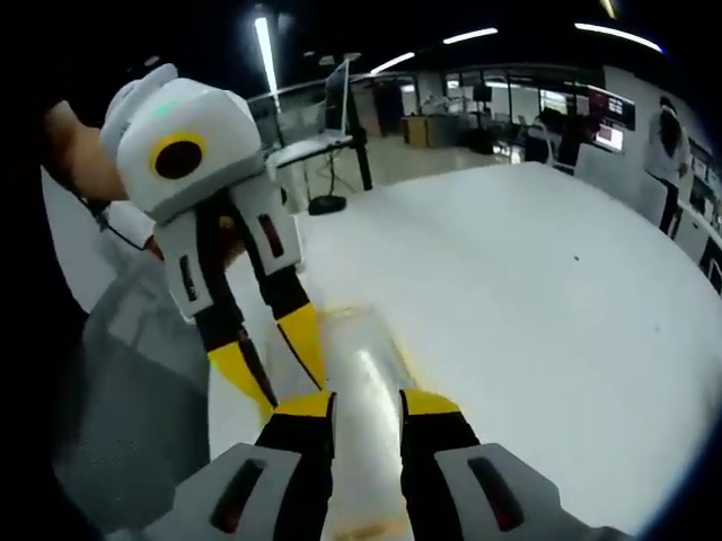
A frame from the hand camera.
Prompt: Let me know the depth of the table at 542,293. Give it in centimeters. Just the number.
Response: 26.0

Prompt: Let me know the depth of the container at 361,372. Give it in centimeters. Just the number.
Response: 23.3

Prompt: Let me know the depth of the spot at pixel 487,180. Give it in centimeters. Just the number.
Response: 60.0

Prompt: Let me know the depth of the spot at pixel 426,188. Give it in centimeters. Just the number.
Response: 59.3

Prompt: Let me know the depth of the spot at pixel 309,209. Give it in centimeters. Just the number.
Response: 56.2

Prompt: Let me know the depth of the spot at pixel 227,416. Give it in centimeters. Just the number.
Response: 20.3

